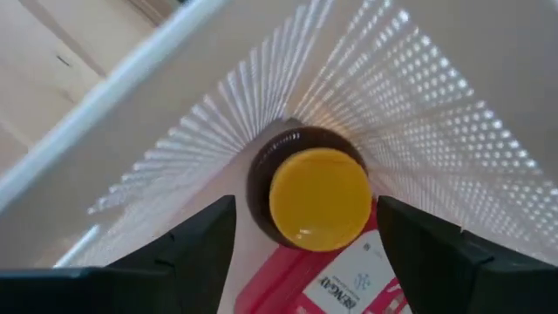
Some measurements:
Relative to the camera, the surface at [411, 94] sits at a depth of 9.4 centimeters.
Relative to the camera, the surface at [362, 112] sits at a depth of 13.2 centimeters.
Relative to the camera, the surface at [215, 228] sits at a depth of 8.0 centimeters.
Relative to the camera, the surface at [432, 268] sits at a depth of 7.2 centimeters.
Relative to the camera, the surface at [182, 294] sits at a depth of 6.2 centimeters.
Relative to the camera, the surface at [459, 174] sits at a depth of 10.9 centimeters.
